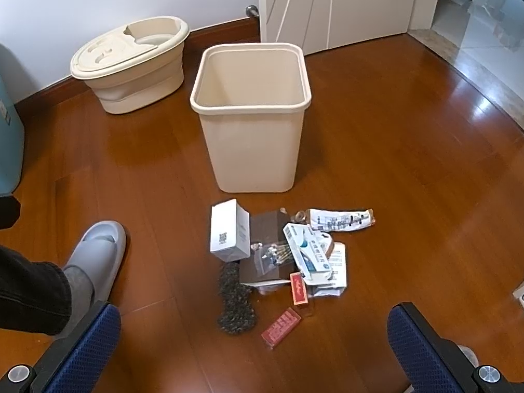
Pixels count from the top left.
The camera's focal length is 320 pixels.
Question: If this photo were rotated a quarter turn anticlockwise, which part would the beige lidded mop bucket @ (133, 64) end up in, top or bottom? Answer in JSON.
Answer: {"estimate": "bottom"}

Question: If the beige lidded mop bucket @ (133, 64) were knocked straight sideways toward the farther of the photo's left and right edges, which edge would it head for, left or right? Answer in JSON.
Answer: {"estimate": "right"}

